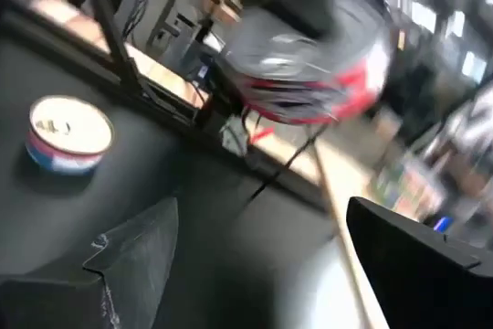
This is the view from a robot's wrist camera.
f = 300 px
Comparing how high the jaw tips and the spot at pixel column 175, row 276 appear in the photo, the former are higher.
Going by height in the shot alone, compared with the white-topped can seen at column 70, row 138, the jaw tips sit lower.
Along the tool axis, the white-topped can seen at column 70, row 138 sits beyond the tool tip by 21 centimetres.
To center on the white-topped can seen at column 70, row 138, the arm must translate left.
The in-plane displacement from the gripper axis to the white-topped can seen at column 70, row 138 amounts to 19 centimetres left and 3 centimetres down.
